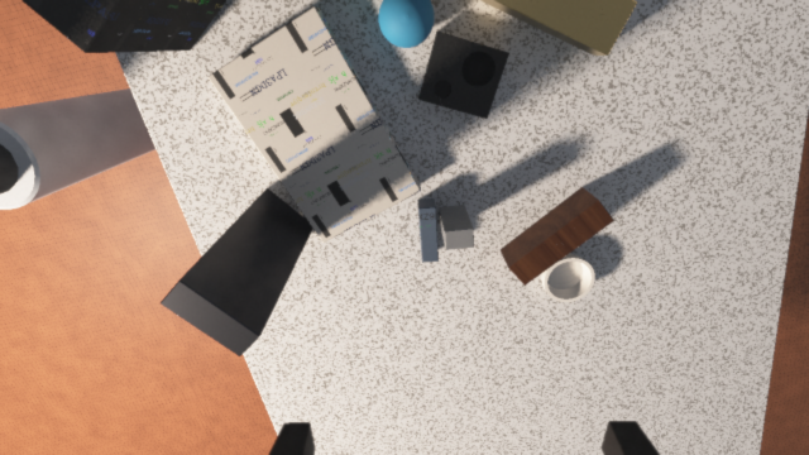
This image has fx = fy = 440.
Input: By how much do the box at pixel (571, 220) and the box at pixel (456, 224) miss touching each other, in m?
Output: 0.05
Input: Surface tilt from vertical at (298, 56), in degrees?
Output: 90
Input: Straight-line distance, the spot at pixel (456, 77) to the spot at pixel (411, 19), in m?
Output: 0.07
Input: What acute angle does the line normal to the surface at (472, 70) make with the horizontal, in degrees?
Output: 90
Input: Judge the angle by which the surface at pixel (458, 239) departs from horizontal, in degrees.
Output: 0
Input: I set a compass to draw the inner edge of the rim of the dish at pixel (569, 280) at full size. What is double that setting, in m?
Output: 0.04
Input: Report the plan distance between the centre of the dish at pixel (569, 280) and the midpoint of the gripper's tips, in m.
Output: 0.20
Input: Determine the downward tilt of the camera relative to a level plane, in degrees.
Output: 67
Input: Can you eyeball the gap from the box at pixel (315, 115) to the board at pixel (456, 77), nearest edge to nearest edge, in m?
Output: 0.04
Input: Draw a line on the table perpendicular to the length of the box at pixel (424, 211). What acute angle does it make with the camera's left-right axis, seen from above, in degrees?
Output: 4
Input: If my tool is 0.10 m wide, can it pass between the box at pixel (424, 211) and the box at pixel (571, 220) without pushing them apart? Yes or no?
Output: No
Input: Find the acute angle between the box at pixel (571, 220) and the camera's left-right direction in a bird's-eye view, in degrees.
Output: 42
